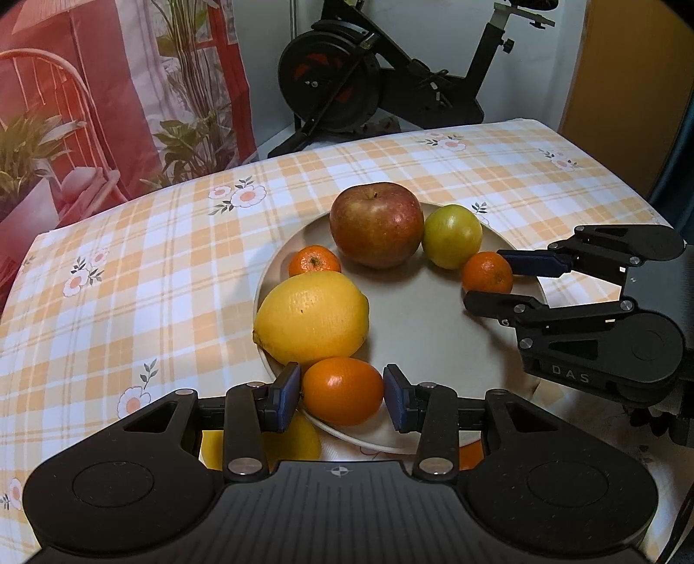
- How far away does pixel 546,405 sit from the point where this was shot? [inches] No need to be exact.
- 7 in
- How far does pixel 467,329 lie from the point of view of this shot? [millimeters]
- 211 mm
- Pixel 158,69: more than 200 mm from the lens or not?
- yes
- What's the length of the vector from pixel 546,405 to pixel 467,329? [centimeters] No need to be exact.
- 8 cm
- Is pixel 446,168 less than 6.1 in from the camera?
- no
